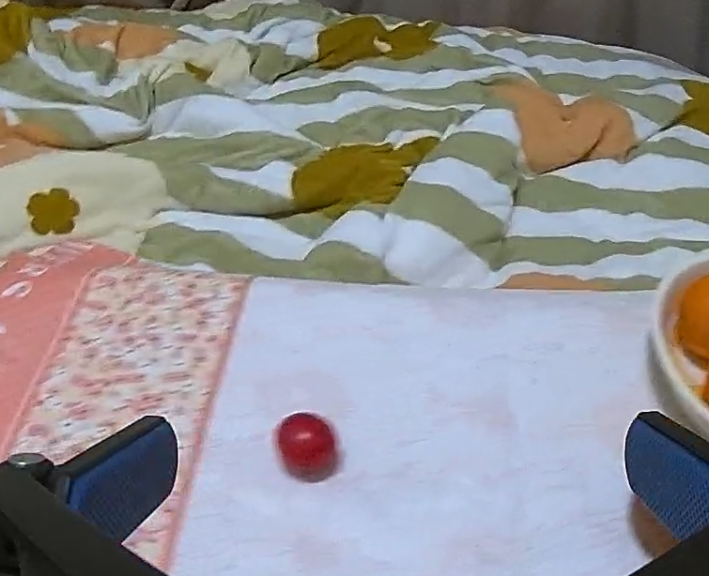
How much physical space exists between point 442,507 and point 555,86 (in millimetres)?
982

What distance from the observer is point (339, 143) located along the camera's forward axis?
987mm

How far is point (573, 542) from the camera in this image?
1.075 ft

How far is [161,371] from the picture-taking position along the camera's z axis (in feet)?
1.348

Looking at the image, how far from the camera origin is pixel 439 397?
1.320ft

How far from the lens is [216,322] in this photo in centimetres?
44.4

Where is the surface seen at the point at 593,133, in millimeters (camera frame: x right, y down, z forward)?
(355, -230, 989)

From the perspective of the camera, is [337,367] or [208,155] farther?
[208,155]

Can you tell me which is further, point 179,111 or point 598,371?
point 179,111

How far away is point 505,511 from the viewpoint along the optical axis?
0.344 metres

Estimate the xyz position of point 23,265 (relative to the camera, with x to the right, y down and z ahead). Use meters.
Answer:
(-0.244, -0.014, 0.476)

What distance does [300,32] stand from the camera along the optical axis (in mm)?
1213

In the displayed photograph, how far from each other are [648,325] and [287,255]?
1.476 ft

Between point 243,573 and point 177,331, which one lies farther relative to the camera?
point 177,331

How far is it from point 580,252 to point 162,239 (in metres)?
0.495

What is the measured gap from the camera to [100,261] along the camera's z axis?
19.84 inches

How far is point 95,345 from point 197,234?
1.312ft
